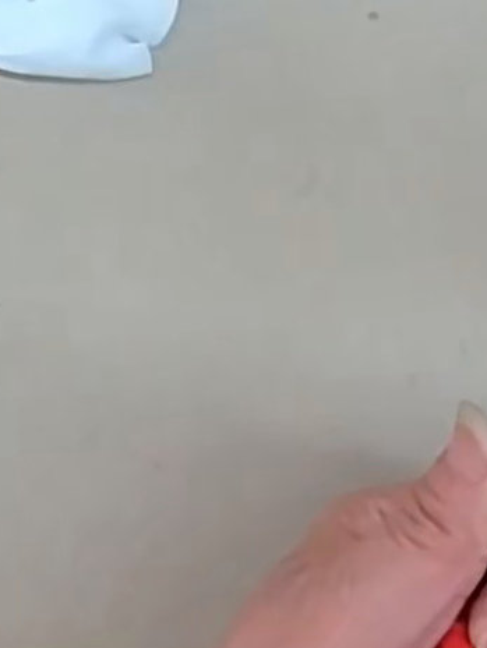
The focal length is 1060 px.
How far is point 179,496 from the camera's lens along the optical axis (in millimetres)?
290

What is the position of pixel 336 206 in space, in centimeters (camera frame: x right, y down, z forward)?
(2.7, -3.4, 30.2)

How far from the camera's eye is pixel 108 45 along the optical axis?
0.987 ft

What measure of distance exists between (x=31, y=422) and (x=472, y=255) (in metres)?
0.131

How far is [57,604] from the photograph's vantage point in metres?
0.285

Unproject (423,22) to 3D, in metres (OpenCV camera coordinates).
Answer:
(0.055, -0.092, 0.318)

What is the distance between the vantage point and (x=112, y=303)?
0.960ft

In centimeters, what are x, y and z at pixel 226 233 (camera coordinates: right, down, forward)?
(-0.5, -2.6, 30.0)

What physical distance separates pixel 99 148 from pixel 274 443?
3.79 inches

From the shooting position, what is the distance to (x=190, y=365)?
0.293 meters

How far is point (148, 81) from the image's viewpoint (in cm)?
30.6

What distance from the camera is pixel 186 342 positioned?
29.3 centimetres

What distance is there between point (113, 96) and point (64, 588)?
137mm

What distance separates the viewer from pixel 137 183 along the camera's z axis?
11.77 inches

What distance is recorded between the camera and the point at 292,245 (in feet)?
0.985
